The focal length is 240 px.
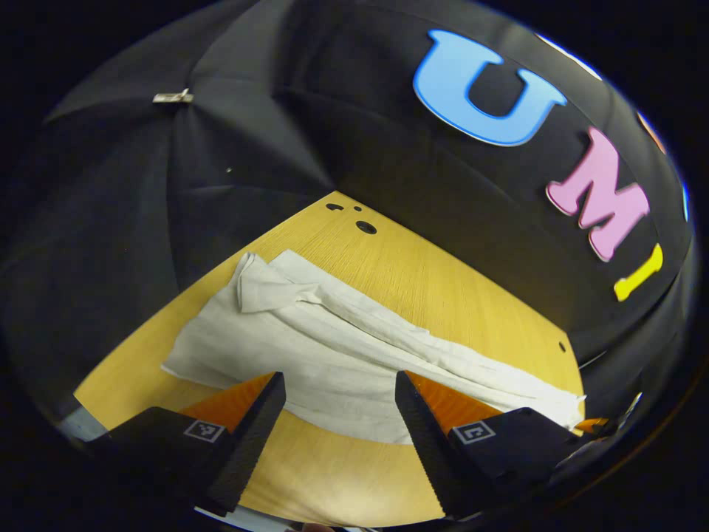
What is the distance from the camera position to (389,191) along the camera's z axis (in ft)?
1.88

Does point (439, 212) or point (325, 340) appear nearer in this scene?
point (325, 340)

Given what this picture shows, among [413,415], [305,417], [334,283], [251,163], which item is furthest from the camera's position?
[251,163]

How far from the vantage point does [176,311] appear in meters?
0.19

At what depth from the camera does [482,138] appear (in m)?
0.35

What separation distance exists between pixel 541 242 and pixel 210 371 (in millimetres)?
738

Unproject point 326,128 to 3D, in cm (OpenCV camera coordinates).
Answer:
(-6.4, -37.8, 48.1)

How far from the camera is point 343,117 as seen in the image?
44.5cm

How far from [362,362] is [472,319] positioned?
0.31m

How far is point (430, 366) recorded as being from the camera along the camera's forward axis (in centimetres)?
28.3

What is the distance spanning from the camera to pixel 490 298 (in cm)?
55.2

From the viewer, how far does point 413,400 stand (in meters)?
0.10

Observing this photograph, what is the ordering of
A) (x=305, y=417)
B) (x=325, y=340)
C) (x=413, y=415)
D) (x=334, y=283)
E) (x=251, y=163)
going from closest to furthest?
(x=413, y=415)
(x=305, y=417)
(x=325, y=340)
(x=334, y=283)
(x=251, y=163)

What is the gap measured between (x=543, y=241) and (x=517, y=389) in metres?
0.43

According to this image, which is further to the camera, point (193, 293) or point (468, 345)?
point (468, 345)

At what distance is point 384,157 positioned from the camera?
0.50 metres

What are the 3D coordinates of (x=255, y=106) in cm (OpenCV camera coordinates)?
(-23.3, -44.4, 41.0)

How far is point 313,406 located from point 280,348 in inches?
2.95

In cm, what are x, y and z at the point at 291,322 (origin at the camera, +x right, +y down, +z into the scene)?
(-6.9, 7.1, 24.7)

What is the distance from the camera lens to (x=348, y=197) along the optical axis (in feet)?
2.09

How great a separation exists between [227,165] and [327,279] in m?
0.42

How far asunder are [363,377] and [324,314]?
97 millimetres

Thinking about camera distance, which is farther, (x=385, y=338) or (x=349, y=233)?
(x=349, y=233)
